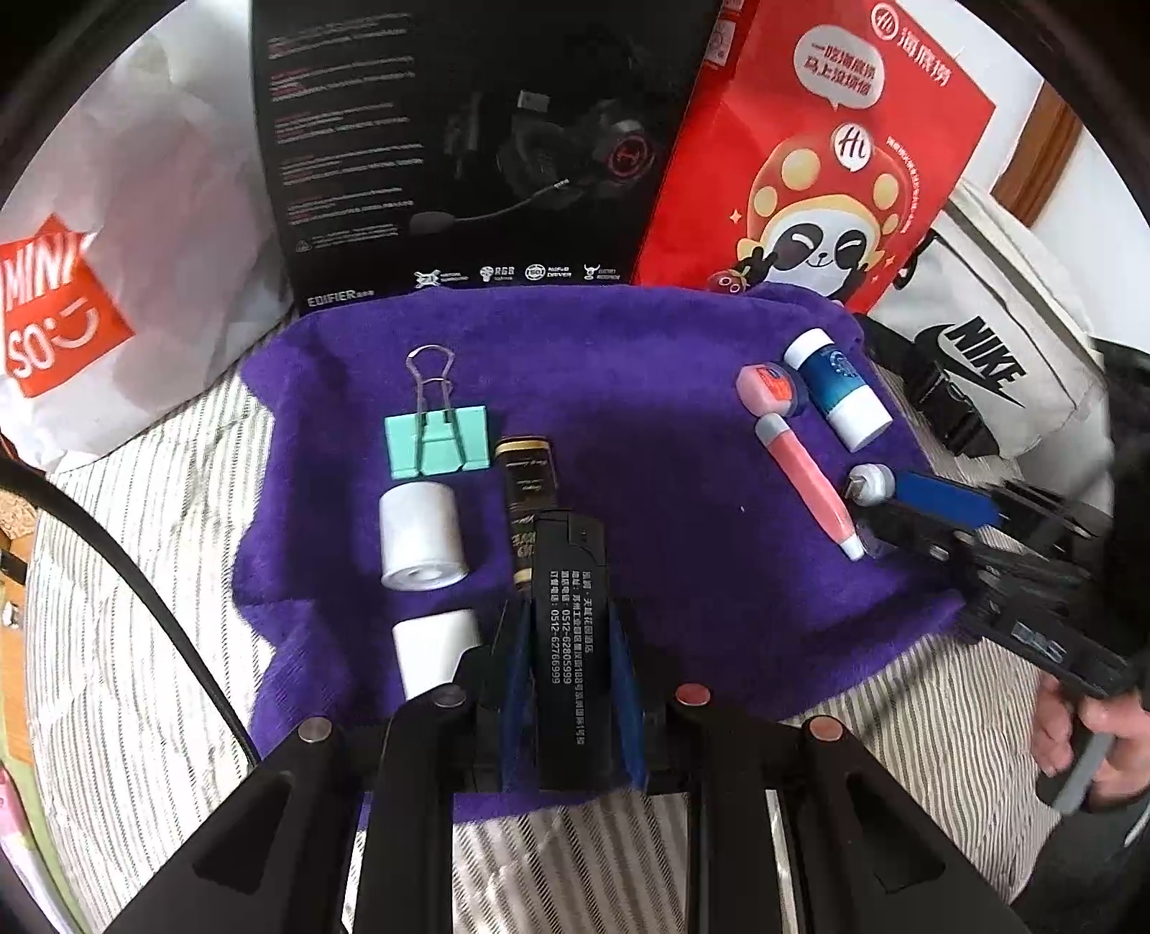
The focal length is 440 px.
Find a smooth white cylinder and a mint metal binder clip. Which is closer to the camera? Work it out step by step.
Smooth white cylinder: at (421, 546), depth ≈ 13.9 cm
Mint metal binder clip: at (445, 439), depth ≈ 17.4 cm
Compare the depths: 13.9 < 17.4
Answer: smooth white cylinder
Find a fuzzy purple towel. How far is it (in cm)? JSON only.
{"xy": [728, 572], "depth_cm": 18.3}
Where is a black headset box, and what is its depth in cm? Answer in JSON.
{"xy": [457, 144], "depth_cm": 15.1}
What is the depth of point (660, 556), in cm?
18.1
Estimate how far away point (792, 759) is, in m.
0.062
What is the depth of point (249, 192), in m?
0.132
